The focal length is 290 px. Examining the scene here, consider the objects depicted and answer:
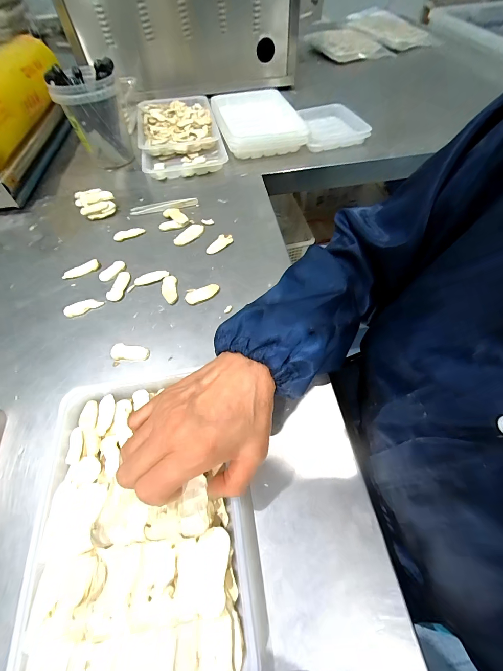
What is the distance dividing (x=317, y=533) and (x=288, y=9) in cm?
107.8

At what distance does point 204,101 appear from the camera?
2.181 feet

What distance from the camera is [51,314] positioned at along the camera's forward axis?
37.5cm

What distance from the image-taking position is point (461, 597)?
7.12 inches

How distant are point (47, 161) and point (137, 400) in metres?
0.572

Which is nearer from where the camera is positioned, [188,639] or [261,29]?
[188,639]

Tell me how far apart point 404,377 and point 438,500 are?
0.082m

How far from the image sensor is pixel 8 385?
320 millimetres

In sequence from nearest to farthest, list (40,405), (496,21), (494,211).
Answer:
1. (494,211)
2. (40,405)
3. (496,21)

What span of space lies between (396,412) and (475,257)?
12.1 cm

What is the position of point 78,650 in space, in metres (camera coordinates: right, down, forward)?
(-0.112, 0.204, 0.187)

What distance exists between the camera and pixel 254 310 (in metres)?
0.240

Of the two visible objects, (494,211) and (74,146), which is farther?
(74,146)

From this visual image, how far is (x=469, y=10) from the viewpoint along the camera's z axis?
103.3 cm

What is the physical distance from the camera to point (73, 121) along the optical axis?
0.509 m

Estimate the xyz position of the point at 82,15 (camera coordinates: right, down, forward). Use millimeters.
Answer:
(-364, -691, 622)

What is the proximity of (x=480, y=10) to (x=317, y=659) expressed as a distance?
71.12 inches

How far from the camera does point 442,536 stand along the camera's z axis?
18.8 centimetres

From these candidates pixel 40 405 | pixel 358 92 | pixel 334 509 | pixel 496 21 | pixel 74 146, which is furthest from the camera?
pixel 496 21

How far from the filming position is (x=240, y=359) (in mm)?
229

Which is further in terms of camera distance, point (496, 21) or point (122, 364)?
point (496, 21)

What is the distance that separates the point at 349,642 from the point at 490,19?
5.827 feet

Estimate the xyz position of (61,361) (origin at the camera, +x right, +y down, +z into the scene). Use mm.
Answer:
(-221, 31, 335)
